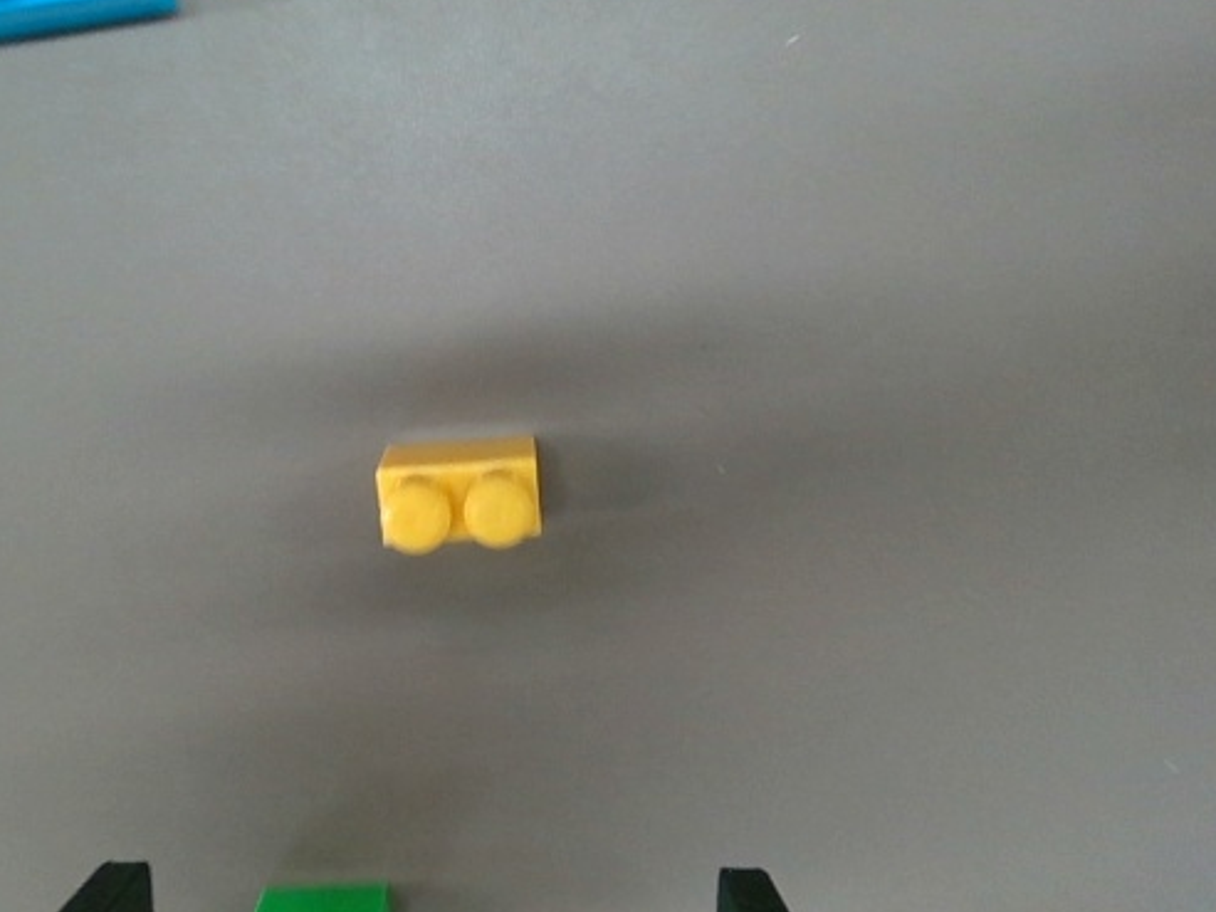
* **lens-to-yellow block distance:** 0.364 metres
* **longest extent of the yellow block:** 0.060 metres
